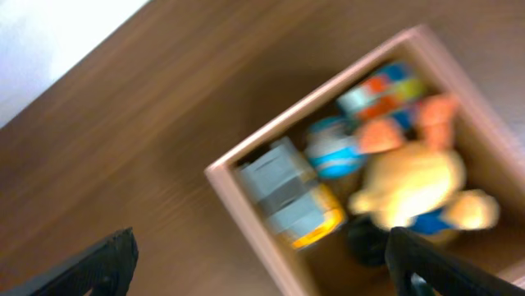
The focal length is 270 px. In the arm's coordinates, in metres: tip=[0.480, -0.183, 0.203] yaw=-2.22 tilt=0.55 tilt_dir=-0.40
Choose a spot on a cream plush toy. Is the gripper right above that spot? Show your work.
Cream plush toy: at (411, 196)
Where the gripper would land: (285, 200)
Gap right in the image ≈ 0.094 m
Gap up in the image ≈ 0.006 m
Image right, in the arm's axes = (cos(yaw), sin(yaw)) = (cos(-2.22), sin(-2.22)) = (-0.605, -0.797)
Image up, in the arm's axes = (-sin(yaw), cos(yaw)) = (0.797, -0.605)
Move = gap right × image right + gap up × image up = 0.094 × (-0.605, -0.797) + 0.006 × (0.797, -0.605) = (-0.052, -0.079) m
Goal = tip + move = (0.480, -0.183) + (-0.052, -0.079) = (0.428, -0.262) m
Length of the move = √((-0.052)² + (-0.079)²) = 0.095 m
Lined up (within 0.02 m)? 0.095 ≥ 0.02, so no
